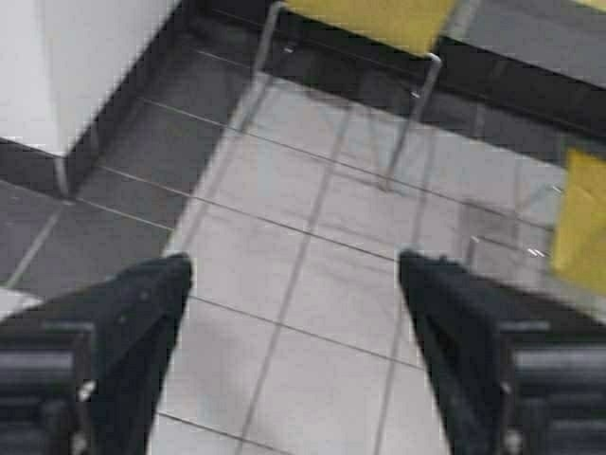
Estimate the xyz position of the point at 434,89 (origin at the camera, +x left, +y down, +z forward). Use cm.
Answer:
(-42.8, -49.8, 201.8)

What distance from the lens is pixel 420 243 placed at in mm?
1652

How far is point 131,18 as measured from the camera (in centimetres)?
145.0

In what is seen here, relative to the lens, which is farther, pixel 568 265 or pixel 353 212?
pixel 353 212

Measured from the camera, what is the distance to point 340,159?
1.766 metres

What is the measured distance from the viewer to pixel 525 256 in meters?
1.687

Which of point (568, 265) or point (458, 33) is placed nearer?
point (568, 265)

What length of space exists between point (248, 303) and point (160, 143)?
0.523 meters

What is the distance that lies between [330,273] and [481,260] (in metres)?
0.415

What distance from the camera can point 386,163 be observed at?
179.2cm

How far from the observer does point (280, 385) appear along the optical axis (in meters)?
1.374

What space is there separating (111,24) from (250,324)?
2.386 feet

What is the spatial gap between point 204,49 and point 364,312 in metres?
0.968

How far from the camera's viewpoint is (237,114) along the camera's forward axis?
1.791 metres

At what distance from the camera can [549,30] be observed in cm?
180.2

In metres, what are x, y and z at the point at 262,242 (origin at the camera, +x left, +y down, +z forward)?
(0.096, -0.006, 1.568)

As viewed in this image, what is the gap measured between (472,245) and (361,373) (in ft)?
1.643

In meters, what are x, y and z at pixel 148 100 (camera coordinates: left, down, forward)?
(0.424, -0.399, 1.746)

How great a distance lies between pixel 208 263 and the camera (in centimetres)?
150.4

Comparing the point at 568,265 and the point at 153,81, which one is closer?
the point at 568,265

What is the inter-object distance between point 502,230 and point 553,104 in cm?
53.7
